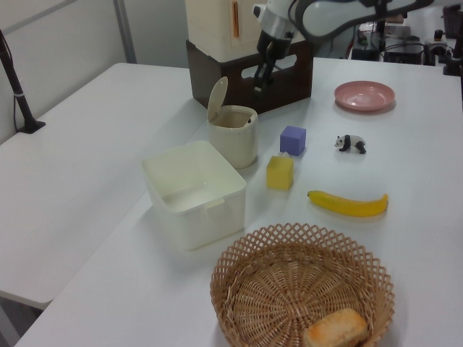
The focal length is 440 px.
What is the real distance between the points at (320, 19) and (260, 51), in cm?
21.5
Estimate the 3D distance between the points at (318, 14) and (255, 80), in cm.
25.8
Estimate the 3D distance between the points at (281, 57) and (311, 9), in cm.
19.7
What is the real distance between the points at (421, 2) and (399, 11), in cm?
3.8
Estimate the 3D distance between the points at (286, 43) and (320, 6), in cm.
18.2
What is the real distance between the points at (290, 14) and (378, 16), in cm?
20.0
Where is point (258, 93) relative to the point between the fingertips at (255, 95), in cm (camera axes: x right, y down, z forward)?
0.6, -0.1, -2.3
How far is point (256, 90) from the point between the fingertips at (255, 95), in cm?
2.7
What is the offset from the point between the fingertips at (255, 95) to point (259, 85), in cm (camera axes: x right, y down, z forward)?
0.6, -1.5, -5.7
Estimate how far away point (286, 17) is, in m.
0.956
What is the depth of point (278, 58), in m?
1.030
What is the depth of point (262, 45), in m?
1.023
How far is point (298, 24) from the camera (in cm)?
88.5
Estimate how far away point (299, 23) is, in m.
0.877
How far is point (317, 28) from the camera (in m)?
0.856
